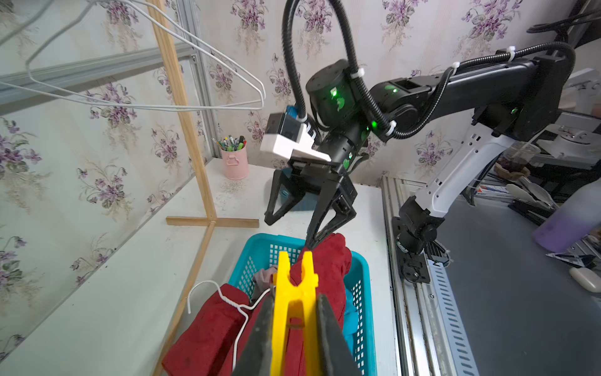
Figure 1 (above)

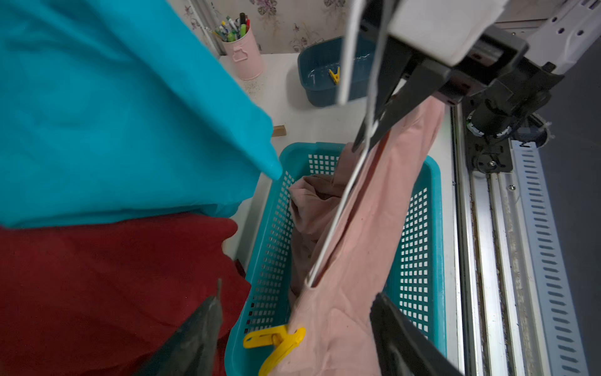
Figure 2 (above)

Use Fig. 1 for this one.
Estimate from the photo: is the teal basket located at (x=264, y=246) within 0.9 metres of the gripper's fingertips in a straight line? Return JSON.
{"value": true}
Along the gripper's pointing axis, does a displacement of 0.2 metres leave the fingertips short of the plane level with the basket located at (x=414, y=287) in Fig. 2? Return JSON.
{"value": false}
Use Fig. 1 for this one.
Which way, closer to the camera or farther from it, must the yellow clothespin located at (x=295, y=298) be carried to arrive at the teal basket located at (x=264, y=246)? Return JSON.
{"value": "farther"}
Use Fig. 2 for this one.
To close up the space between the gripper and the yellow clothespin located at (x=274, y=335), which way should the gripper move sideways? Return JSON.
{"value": "left"}
